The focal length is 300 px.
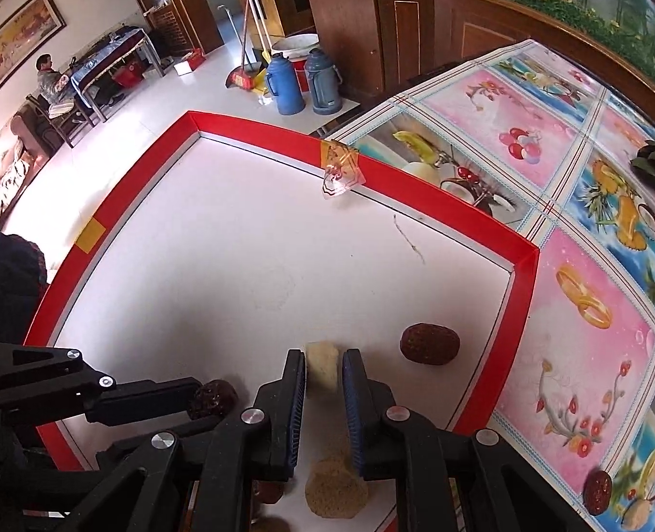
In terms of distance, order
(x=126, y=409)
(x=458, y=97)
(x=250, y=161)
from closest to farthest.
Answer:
(x=126, y=409) → (x=250, y=161) → (x=458, y=97)

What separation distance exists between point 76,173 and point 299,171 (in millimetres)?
2996

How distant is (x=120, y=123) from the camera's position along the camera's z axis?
214.8 cm

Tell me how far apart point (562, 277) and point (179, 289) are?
0.24 metres

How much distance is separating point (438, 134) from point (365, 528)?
25.6 centimetres

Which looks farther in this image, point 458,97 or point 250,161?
point 458,97

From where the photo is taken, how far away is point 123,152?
1821 millimetres

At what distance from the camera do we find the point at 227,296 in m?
0.16

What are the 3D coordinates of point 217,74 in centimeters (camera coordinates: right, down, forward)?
(-95.8, -171.9, 210.8)

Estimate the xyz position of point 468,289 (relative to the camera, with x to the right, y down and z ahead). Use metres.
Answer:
(0.075, 0.012, 0.145)

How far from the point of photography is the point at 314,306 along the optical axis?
0.489ft

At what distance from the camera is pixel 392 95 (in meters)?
0.23

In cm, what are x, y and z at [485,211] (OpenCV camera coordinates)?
(10.3, -3.7, 17.2)

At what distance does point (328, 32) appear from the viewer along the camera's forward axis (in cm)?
116.3

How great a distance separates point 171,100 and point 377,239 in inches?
108.77

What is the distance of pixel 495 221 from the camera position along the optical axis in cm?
13.0

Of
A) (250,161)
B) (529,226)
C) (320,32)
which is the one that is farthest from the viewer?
(320,32)

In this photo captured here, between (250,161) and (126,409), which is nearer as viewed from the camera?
(126,409)

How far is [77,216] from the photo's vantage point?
5.236 feet

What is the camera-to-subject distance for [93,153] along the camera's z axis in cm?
199.8

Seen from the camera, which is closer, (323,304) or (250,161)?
(323,304)

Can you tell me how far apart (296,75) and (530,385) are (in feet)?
5.52

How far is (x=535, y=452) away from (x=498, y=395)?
0.195 ft
